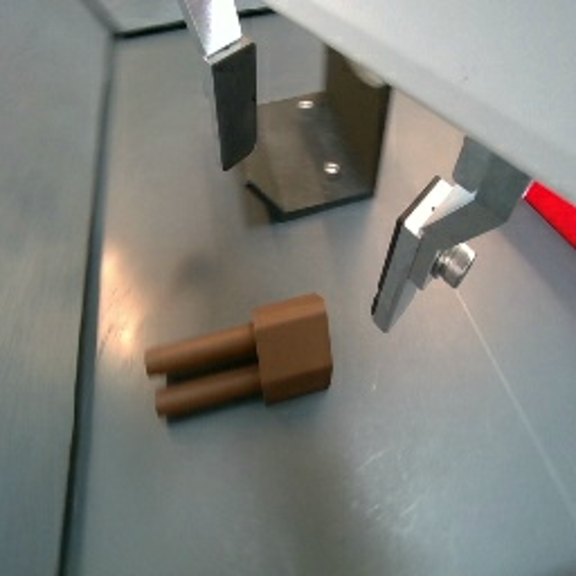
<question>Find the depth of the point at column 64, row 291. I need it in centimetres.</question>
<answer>22.8 cm</answer>
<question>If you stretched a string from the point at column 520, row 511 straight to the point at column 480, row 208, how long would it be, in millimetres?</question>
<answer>150 mm</answer>
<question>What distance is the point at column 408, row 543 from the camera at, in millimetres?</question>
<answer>172 mm</answer>
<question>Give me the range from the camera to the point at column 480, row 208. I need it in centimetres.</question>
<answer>8.9 cm</answer>
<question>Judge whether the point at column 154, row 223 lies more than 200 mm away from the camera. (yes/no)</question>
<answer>Yes</answer>
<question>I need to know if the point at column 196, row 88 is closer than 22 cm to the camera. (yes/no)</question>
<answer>No</answer>
